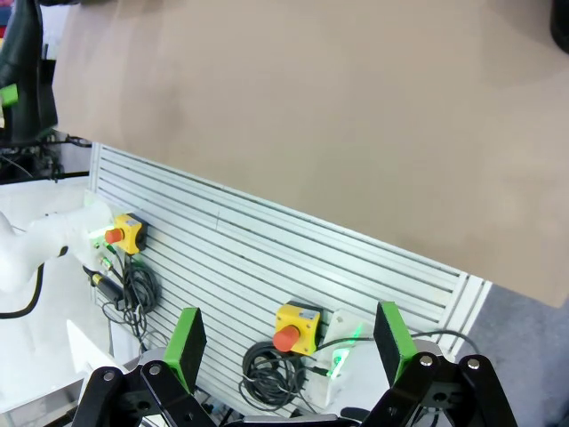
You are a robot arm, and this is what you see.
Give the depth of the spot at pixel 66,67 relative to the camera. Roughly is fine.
0.66 metres
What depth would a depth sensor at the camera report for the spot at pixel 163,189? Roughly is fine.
0.73 metres
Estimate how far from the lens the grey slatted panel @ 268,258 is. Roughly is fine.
0.63 metres
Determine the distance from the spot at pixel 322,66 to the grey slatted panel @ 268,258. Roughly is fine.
0.38 metres
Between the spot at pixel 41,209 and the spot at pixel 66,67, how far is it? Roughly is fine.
0.49 metres
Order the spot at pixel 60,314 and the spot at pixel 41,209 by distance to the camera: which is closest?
the spot at pixel 41,209
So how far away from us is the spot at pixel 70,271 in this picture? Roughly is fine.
1.73 metres
